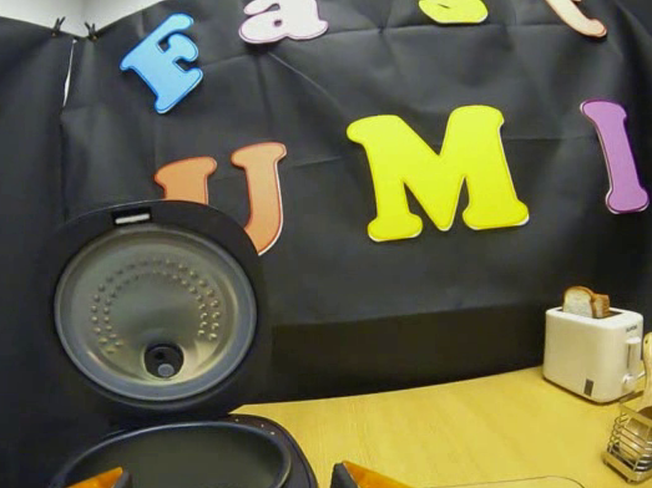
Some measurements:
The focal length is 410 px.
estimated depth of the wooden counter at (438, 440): 50 cm
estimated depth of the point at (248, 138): 83 cm
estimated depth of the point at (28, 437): 59 cm
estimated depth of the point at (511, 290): 72 cm
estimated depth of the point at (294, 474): 23 cm
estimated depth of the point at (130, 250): 31 cm
